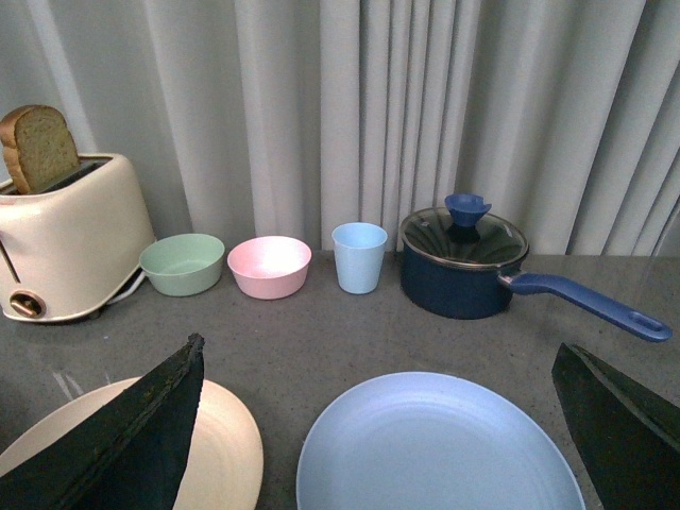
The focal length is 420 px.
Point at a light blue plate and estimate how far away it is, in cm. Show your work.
Location: (441, 452)
Endpoints: (305, 440), (550, 440)
Span in the image = 550 - 305 = 245 px
True span ~ 21.5 cm
Depth = focal length * true span / span in the image = 420 * 21.5 / 245 = 36.9 cm
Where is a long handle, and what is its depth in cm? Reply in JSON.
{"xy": [590, 301], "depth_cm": 44.2}
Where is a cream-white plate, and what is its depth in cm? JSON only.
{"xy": [218, 447], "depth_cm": 37.5}
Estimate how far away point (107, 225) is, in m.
0.564
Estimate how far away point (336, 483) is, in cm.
35.0
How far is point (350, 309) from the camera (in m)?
0.577
